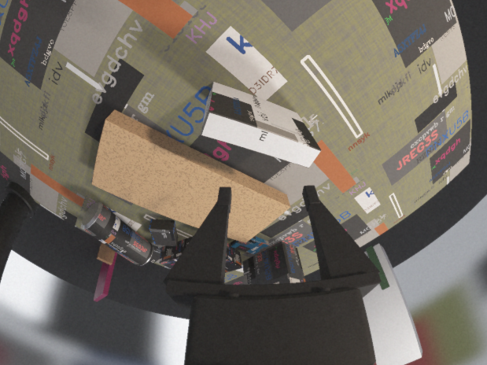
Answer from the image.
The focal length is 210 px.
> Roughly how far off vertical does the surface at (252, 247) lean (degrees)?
90
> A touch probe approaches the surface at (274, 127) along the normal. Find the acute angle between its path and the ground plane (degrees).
0
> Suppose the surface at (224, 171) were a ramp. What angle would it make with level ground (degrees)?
90
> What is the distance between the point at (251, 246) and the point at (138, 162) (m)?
0.257
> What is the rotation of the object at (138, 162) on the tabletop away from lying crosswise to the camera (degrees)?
36
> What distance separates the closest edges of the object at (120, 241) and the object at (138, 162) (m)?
0.051
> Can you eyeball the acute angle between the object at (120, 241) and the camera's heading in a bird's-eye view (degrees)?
19
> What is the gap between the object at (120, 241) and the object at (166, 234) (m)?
0.013
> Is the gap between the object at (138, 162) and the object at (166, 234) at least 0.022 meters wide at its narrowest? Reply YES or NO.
YES
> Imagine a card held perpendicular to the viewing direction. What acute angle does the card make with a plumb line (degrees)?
46
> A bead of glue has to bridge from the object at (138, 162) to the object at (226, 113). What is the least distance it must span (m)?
0.061
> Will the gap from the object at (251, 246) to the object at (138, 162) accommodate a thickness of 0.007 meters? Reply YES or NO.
NO
